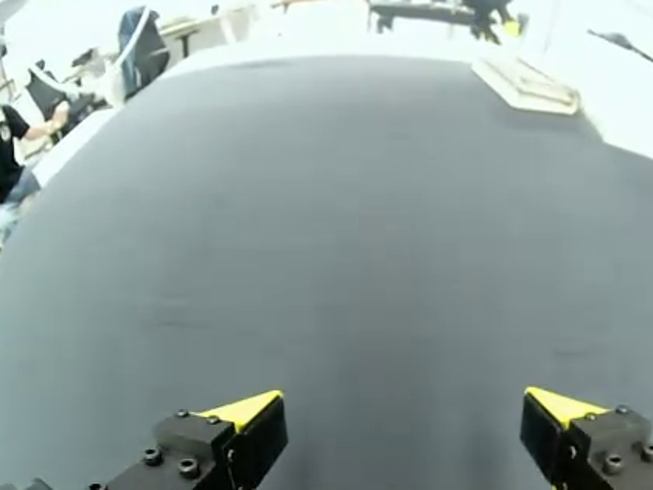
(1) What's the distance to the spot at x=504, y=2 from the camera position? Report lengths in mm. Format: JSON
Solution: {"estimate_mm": 490}
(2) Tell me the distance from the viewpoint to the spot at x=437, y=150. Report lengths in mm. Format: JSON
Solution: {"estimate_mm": 352}
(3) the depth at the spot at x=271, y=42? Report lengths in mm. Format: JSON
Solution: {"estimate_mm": 823}
